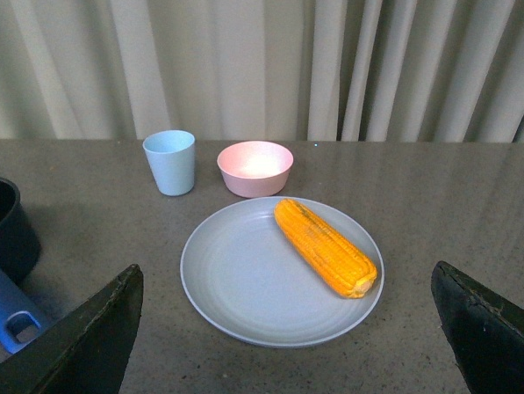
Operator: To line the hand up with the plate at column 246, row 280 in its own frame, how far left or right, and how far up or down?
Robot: Move the gripper 22 millimetres left and 214 millimetres down.
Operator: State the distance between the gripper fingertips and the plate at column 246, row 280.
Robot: 308 millimetres in a straight line.
